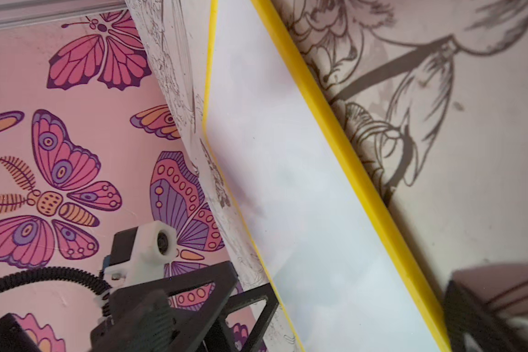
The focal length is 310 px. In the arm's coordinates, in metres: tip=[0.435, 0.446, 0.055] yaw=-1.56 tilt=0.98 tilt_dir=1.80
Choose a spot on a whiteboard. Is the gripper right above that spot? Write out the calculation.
Whiteboard: at (304, 220)
Going straight down, the gripper lands at: (389, 250)
Offset right in the image ≈ -0.055 m
Offset up in the image ≈ -0.041 m (as if seen from straight overhead; perspective puts the point's pixel above the landing spot)
Image right, in the arm's axes = (cos(yaw), sin(yaw)) = (cos(-1.56), sin(-1.56)) = (0.011, -1.000)
Image up, in the arm's axes = (-sin(yaw), cos(yaw)) = (1.000, 0.011)
Move = offset right * image right + offset up * image up = -0.055 * (0.011, -1.000) + (-0.041) * (1.000, 0.011) = (-0.042, 0.055) m
Target = tip + move = (0.435, 0.446) + (-0.042, 0.055) = (0.393, 0.501) m
Length of the move = sqrt((-0.042)^2 + 0.055^2) = 0.069 m
Lined up (within 0.02 m)? 0.069 >= 0.02, so no
